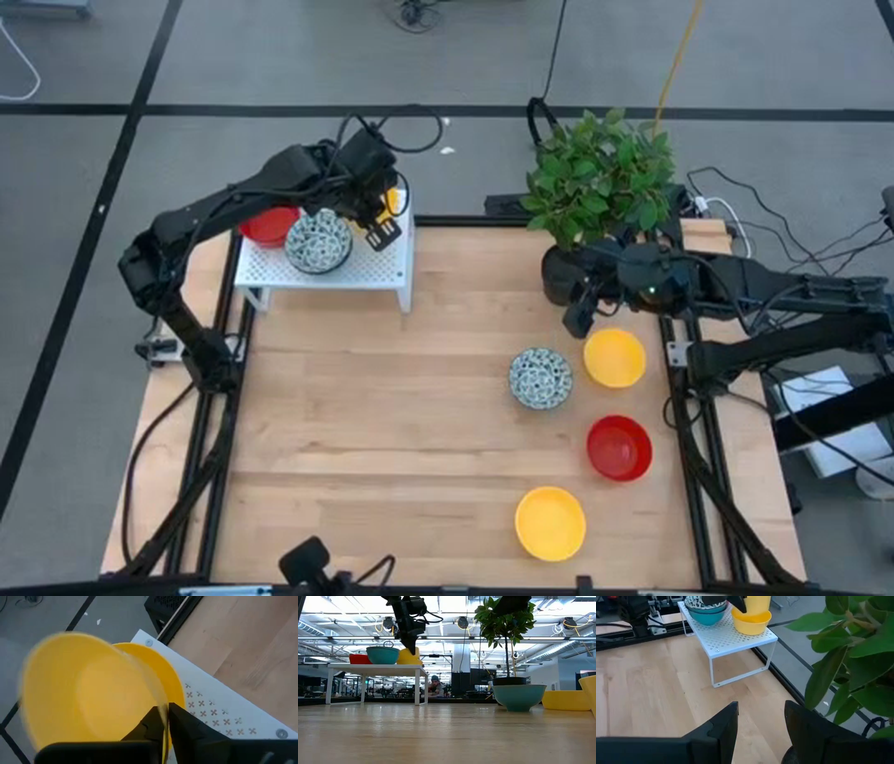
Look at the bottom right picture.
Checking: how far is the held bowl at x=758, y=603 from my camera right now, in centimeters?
approx. 39.6 centimeters
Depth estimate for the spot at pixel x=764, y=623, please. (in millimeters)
approx. 418 millimeters
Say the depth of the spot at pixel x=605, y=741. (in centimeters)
approx. 3.5 centimeters
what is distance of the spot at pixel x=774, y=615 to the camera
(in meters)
approx. 2.673 meters
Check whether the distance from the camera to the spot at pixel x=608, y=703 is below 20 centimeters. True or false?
false
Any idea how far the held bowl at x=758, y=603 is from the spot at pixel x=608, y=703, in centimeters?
approx. 49.1 centimeters
